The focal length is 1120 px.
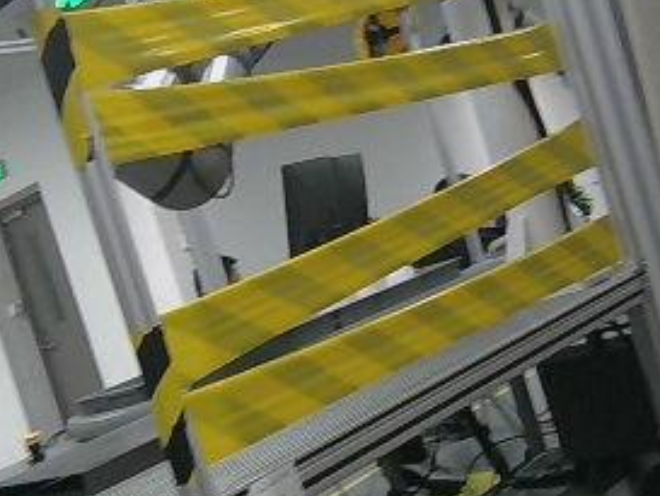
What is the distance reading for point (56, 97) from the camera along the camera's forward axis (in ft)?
4.339

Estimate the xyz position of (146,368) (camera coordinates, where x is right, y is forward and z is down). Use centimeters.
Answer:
(-21.4, 129.7, 14.1)

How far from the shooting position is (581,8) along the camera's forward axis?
87.8 cm

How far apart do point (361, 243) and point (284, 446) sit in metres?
0.336

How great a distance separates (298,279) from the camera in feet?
4.984

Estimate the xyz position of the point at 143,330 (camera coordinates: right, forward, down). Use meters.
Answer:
(-0.216, 1.294, 0.096)

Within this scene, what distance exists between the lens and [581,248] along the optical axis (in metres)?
2.085

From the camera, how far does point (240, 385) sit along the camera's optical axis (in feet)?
4.582

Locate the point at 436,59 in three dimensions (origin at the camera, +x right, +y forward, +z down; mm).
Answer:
(176, 1880, -311)

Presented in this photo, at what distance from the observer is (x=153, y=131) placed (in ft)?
4.553

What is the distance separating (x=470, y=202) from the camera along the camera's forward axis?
1867 millimetres

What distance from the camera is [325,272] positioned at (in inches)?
61.53

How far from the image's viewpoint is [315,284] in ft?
5.056
